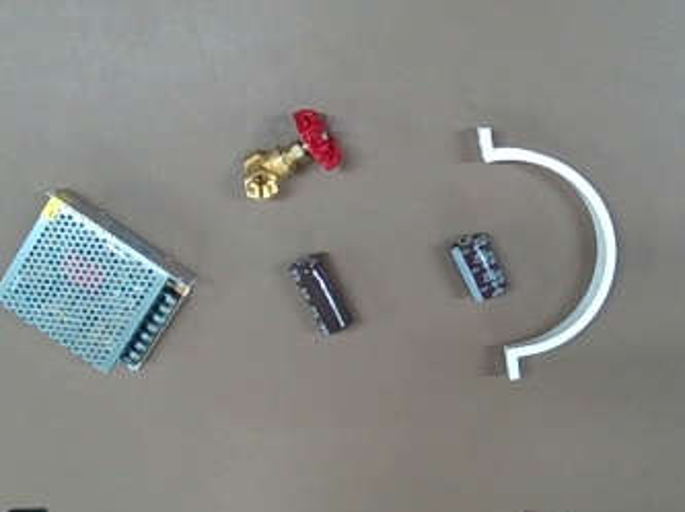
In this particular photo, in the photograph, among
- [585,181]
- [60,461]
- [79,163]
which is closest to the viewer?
[585,181]

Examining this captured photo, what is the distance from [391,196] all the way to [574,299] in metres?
0.168

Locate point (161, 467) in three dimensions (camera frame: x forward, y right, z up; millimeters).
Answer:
(681, -155, -182)

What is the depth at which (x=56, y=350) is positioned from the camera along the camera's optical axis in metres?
0.668

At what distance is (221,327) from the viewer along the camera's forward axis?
2.157 feet

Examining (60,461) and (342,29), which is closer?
(342,29)

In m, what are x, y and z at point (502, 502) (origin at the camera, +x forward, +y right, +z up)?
(0.670, 0.135, -0.208)

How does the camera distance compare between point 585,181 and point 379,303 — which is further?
point 379,303

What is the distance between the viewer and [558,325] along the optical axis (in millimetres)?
640

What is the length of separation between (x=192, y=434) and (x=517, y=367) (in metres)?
0.276

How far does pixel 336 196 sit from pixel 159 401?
0.754 ft

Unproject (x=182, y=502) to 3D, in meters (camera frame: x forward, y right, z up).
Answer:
(0.686, -0.138, -0.213)

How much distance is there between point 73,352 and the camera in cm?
66.8

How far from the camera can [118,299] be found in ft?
2.057

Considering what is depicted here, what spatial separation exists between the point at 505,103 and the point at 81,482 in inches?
18.77

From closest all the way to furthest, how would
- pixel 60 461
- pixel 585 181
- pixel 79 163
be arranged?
pixel 585 181, pixel 79 163, pixel 60 461

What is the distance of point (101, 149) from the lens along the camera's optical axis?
0.637m

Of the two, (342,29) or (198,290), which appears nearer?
(342,29)

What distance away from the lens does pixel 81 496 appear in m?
0.690

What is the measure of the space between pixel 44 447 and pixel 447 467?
0.346 m

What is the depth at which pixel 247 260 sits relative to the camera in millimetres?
646

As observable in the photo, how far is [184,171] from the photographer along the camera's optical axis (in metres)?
0.637

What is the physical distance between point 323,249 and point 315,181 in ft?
0.180
